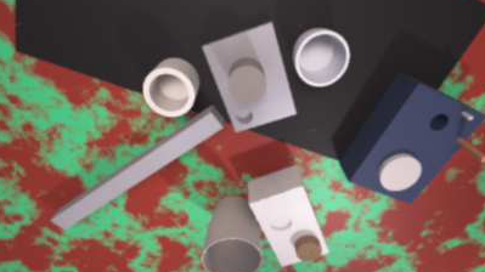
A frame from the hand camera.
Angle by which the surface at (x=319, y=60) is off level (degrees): 1 deg
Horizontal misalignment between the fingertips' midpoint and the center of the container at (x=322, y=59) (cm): 7.1 cm
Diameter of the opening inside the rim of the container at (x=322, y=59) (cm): 4.3 cm
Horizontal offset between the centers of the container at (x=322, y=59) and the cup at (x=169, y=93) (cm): 14.2 cm
